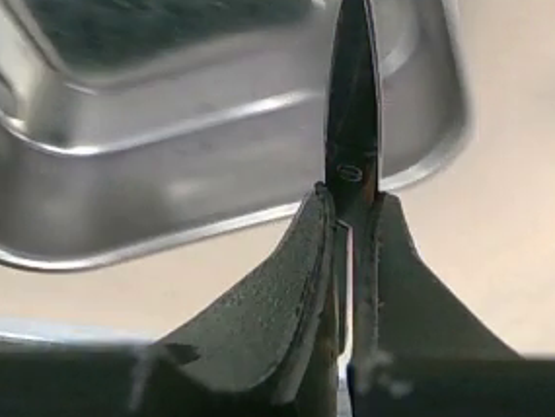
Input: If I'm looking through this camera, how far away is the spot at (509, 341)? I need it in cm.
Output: 43 centimetres
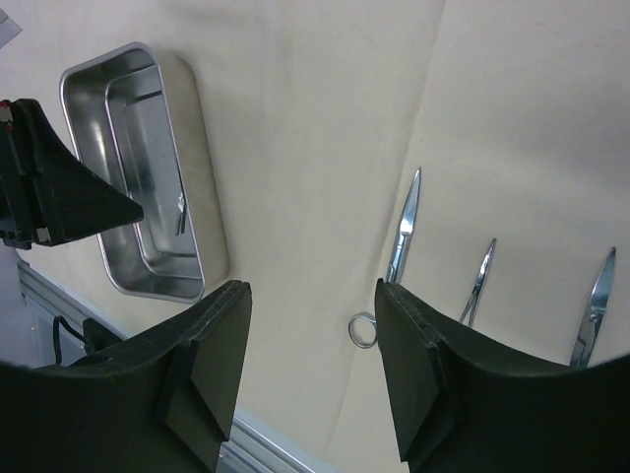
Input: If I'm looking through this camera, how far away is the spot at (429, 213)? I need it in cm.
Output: 27 centimetres
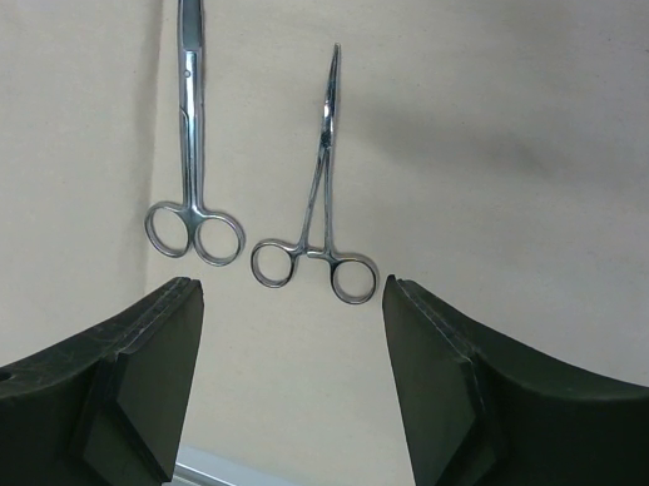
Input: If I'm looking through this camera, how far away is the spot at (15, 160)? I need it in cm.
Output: 25 centimetres
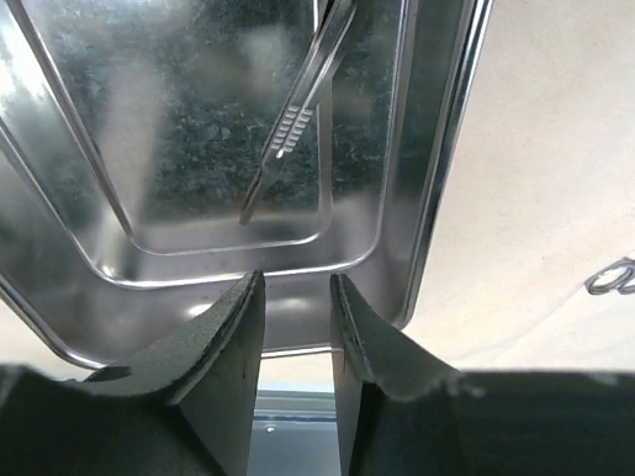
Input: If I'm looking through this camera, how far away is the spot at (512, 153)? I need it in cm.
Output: 21 centimetres
